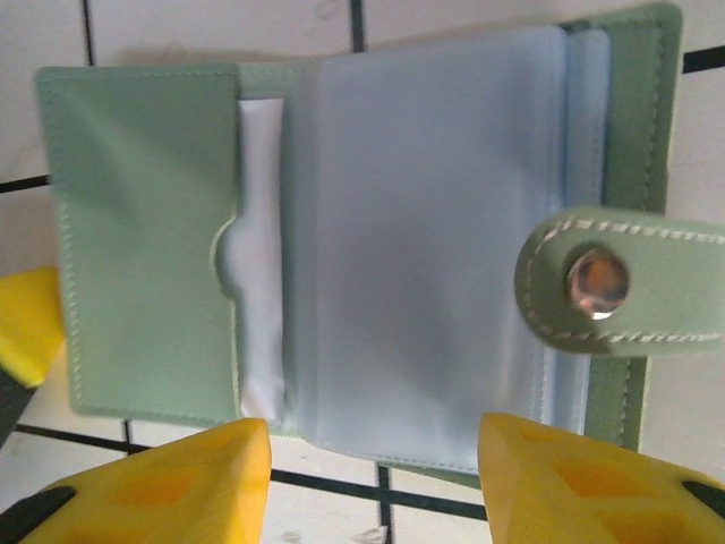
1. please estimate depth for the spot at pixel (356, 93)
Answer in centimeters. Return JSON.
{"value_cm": 10.5}
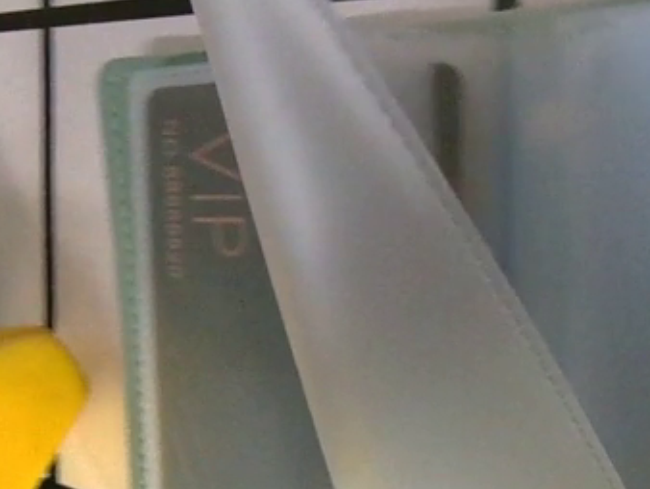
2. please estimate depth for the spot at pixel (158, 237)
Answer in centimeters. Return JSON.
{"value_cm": 12.6}
